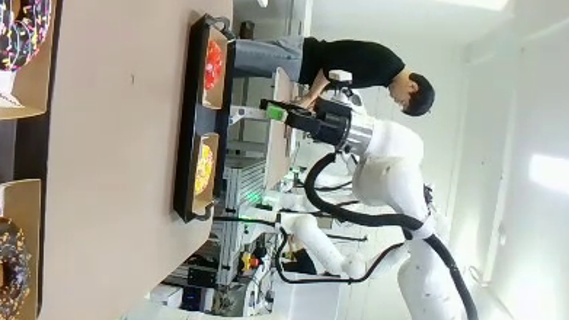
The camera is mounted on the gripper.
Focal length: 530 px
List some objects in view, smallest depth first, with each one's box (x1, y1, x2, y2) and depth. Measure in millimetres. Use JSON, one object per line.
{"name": "black serving tray", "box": [173, 15, 236, 223], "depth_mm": 944}
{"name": "yellow donut", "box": [195, 144, 214, 195], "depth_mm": 1016}
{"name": "brown cardboard box", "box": [201, 28, 228, 111], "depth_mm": 1029}
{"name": "brown cardboard box", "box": [192, 134, 220, 215], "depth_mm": 1034}

